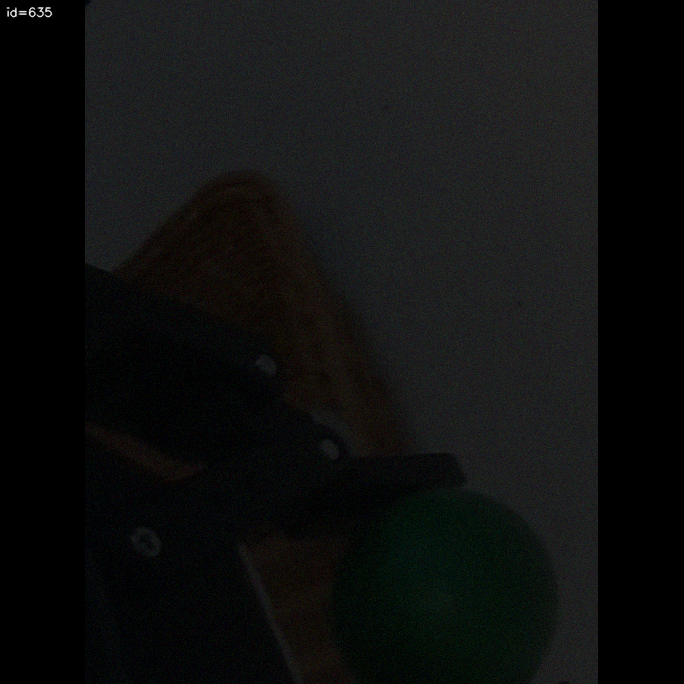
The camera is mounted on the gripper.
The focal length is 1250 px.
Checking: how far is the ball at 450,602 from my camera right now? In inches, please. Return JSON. {"answer_in": 7.4}
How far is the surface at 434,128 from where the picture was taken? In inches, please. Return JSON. {"answer_in": 20.3}
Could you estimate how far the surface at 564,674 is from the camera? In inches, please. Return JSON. {"answer_in": 17.0}
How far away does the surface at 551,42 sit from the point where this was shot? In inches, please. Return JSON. {"answer_in": 19.2}
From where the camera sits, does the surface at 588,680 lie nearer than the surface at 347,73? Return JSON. {"answer": true}
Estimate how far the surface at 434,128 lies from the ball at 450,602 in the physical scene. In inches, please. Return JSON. {"answer_in": 13.8}
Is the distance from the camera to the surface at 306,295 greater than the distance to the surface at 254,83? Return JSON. {"answer": false}
